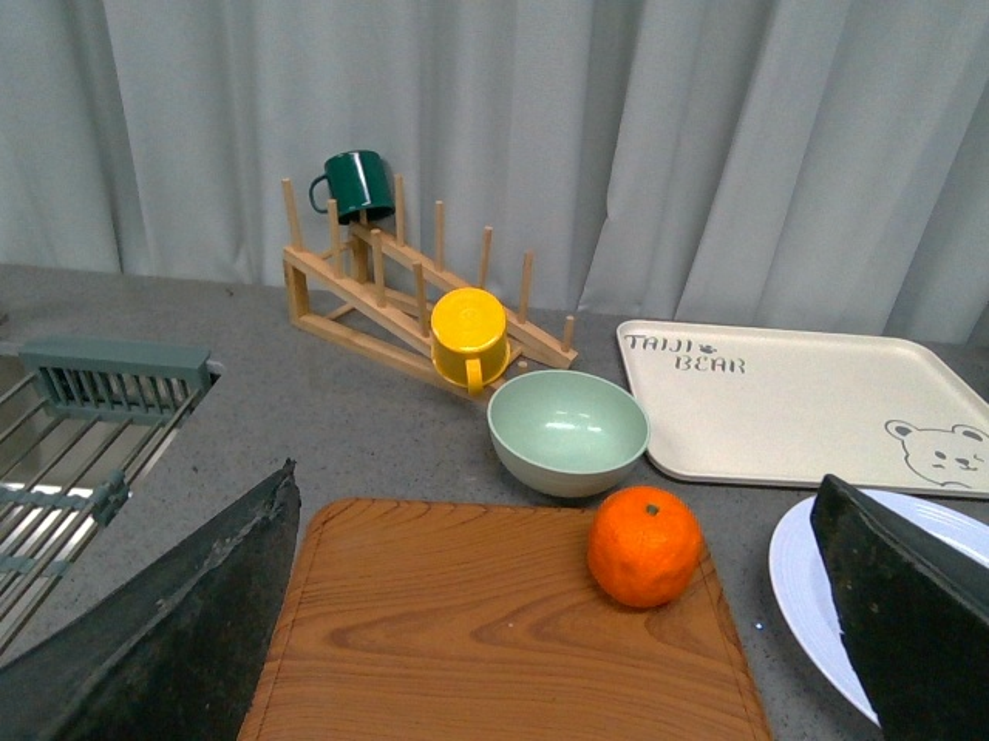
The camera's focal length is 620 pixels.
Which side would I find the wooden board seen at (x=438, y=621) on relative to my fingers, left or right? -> left
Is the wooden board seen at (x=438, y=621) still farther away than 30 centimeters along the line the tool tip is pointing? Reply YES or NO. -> NO
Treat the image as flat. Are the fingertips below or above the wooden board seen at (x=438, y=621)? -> above
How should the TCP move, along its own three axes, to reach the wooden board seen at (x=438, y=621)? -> 4.6 centimeters left, 27.1 centimeters down, 19.1 centimeters forward
